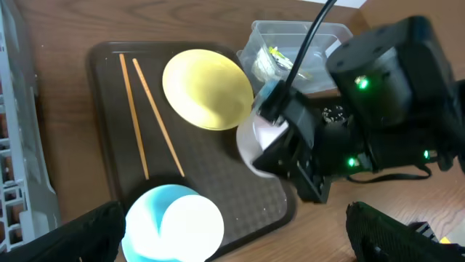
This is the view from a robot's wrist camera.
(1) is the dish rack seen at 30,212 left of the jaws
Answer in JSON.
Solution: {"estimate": true}
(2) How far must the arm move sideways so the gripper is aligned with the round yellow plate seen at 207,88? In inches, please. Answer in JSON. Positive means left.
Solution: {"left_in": 2.2}
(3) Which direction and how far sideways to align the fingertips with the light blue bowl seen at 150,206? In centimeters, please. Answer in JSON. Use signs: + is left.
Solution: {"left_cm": 11.4}
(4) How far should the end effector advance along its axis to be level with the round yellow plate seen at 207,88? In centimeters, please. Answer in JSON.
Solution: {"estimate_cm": 39.8}
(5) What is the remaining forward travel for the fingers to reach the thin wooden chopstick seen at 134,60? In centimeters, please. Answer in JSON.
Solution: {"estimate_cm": 38.3}
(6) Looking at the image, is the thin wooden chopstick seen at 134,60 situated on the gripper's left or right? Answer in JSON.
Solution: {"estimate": "left"}
